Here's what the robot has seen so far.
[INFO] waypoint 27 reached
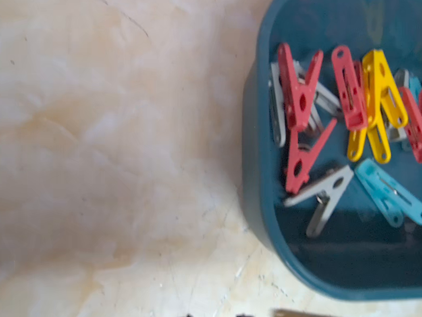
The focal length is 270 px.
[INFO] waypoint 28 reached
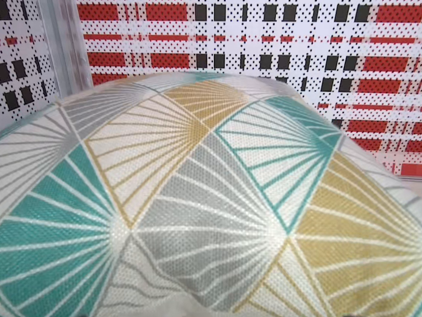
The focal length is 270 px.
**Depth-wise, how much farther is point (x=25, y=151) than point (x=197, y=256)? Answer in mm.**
38

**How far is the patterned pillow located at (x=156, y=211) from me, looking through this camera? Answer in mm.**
137

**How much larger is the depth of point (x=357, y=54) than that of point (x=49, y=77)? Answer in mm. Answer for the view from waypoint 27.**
32

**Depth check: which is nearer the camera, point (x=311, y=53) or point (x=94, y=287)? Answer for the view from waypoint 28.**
point (x=94, y=287)

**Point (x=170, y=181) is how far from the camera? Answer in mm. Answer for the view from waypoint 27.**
185

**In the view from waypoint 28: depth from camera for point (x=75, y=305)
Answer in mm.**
135

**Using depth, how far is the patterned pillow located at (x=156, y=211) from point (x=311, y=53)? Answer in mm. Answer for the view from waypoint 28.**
426

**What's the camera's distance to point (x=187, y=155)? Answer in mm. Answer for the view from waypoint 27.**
190

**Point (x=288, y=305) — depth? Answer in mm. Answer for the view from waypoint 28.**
136

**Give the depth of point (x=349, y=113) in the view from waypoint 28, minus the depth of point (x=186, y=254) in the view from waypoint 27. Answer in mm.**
325

